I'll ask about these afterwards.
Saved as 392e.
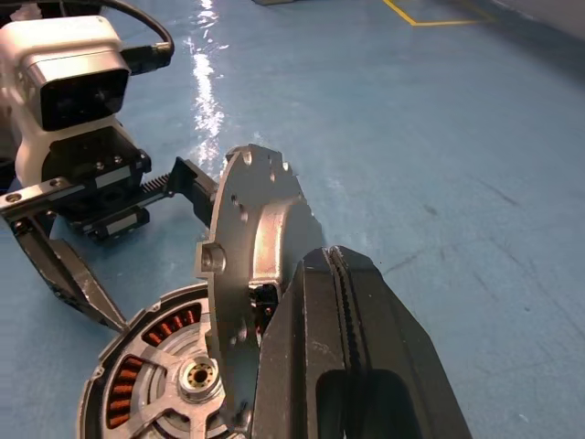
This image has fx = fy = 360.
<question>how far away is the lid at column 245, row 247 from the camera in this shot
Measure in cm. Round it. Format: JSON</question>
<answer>{"value_cm": 10}</answer>
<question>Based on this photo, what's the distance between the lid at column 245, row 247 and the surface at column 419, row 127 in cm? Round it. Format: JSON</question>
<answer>{"value_cm": 33}</answer>
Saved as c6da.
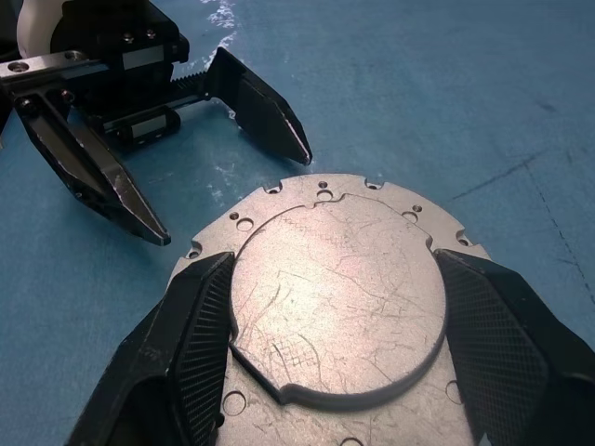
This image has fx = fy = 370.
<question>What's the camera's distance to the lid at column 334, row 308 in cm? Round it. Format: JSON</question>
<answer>{"value_cm": 9}</answer>
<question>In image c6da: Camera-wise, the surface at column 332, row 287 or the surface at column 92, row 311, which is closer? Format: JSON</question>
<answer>{"value": "surface at column 332, row 287"}</answer>
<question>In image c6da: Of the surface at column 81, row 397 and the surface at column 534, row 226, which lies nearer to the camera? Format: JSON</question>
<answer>{"value": "surface at column 81, row 397"}</answer>
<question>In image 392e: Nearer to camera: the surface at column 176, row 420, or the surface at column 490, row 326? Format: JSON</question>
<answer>{"value": "surface at column 176, row 420"}</answer>
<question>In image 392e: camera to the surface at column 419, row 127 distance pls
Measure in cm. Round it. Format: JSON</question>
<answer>{"value_cm": 38}</answer>
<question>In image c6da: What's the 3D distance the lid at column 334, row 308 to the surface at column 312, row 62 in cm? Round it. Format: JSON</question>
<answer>{"value_cm": 20}</answer>
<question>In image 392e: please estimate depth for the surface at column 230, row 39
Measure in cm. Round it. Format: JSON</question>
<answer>{"value_cm": 55}</answer>
